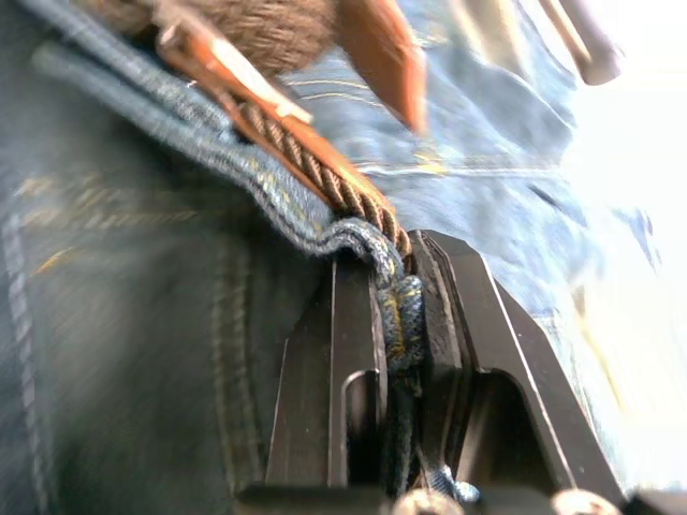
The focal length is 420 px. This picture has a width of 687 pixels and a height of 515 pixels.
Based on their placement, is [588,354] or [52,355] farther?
[588,354]

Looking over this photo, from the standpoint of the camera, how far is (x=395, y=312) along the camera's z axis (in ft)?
0.232

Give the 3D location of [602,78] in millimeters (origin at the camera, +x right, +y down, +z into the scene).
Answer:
(232, -157, 377)

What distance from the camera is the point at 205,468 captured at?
0.086 m

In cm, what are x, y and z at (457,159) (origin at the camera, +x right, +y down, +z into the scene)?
(5.7, -4.7, 21.2)

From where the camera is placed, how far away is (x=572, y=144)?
0.900ft

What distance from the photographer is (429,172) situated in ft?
0.635

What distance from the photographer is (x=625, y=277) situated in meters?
0.306

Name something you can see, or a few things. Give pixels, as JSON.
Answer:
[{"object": "denim shorts", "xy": [129, 322]}]

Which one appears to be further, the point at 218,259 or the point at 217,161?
the point at 218,259

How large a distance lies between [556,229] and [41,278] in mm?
255

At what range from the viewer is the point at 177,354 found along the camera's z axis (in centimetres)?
9.0

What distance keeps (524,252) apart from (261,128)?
0.602 ft

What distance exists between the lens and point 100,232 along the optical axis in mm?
91

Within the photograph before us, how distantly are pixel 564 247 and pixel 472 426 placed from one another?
0.226 metres

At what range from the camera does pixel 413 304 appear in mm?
70

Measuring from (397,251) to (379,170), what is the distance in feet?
0.333

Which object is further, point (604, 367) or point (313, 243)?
point (604, 367)
